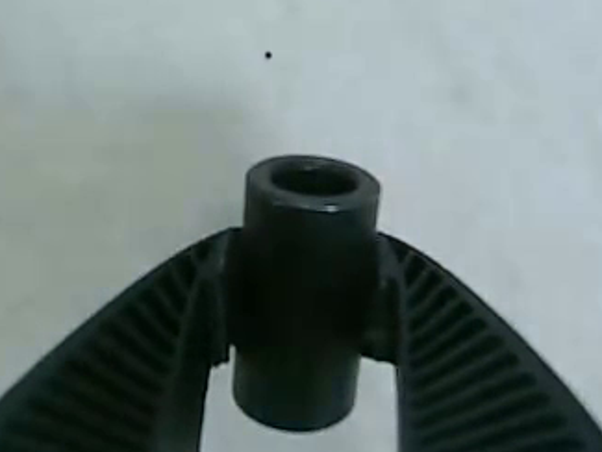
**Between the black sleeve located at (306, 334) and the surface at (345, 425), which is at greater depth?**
the surface at (345, 425)

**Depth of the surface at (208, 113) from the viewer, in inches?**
approximately 5.5 in

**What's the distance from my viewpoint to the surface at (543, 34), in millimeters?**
approximately 134 mm

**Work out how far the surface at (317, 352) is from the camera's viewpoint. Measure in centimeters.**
approximately 12.4 cm

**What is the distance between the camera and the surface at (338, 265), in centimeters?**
approximately 11.8 cm

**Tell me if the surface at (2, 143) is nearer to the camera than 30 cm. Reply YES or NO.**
YES

